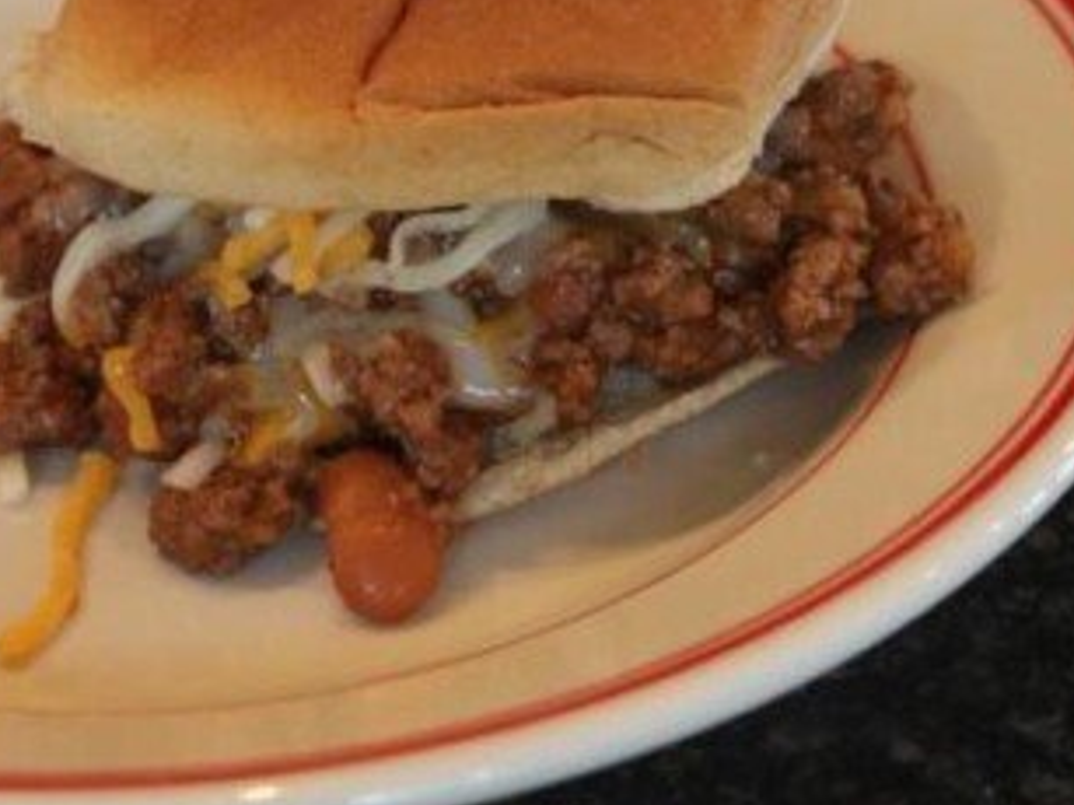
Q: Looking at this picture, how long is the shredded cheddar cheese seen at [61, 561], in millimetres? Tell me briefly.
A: I'd say 28 mm.
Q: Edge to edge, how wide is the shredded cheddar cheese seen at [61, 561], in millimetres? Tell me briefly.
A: 4 mm or so.
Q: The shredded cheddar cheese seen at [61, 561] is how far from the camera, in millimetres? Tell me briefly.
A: The shredded cheddar cheese seen at [61, 561] sits about 559 mm away.
